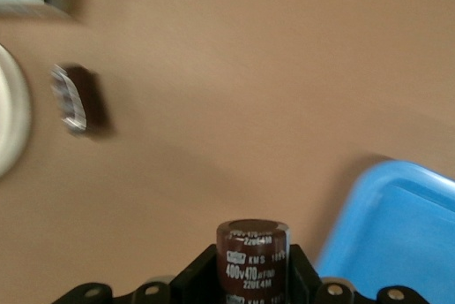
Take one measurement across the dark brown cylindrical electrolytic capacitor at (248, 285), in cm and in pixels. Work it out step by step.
True span ≈ 2.5 cm
Edge pixels: (220, 285), (287, 285)
Span in the image = 287 − 220 = 67 px
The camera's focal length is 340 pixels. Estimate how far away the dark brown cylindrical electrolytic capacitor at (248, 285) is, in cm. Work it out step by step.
Distance = focal length × true span ÷ span in the image = 340 × 2.5 ÷ 67 = 12.7 cm
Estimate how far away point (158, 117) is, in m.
0.324
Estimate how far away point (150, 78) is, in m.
0.324
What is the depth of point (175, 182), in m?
0.323
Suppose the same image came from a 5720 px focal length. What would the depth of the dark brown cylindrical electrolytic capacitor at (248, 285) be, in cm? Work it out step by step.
Distance = focal length × true span ÷ span in the image = 5720 × 2.5 ÷ 67 = 213.4 cm
